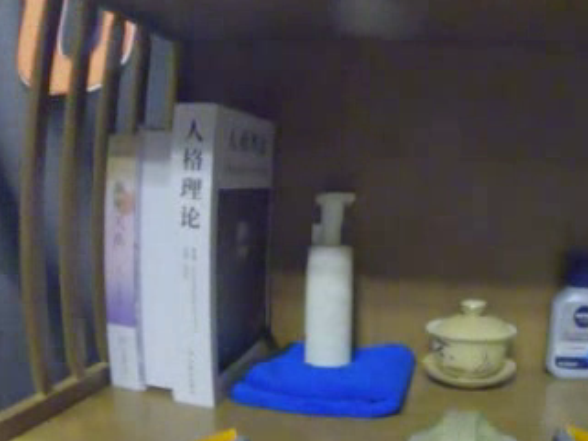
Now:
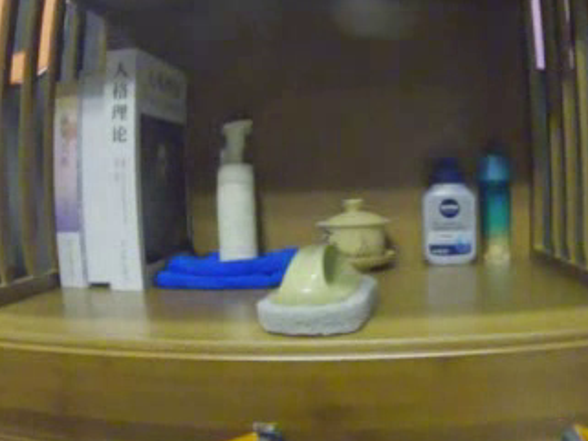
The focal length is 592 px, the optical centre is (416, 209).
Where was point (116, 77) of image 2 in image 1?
[187, 141]
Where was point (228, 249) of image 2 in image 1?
[316, 349]
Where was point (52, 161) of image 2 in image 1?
[103, 231]
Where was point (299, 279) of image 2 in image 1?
out of view
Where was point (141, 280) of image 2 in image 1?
[212, 395]
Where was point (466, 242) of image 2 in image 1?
out of view
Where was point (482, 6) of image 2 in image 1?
out of view
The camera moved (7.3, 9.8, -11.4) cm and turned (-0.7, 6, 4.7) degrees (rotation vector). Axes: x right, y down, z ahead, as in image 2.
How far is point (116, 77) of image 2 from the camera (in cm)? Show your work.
Same point in image 1: (187, 141)
Lens distortion: too large to triangulate
Estimated depth ≈ 50.8 cm
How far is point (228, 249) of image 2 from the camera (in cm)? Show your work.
Same point in image 1: (316, 349)
Lens distortion: too large to triangulate
Estimated depth ≈ 63.2 cm
